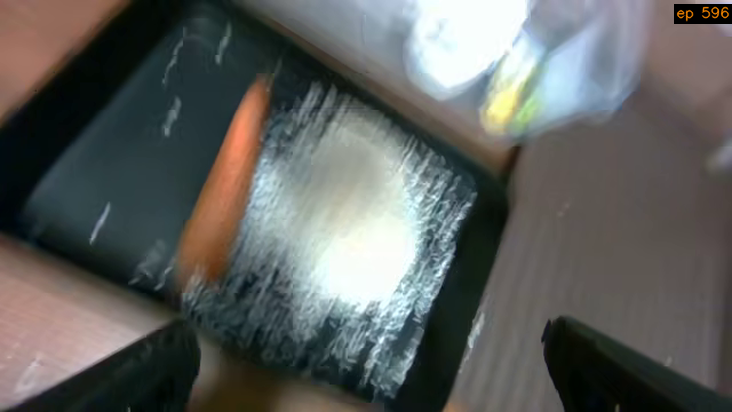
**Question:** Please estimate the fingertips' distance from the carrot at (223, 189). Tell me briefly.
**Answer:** 15.2 cm away.

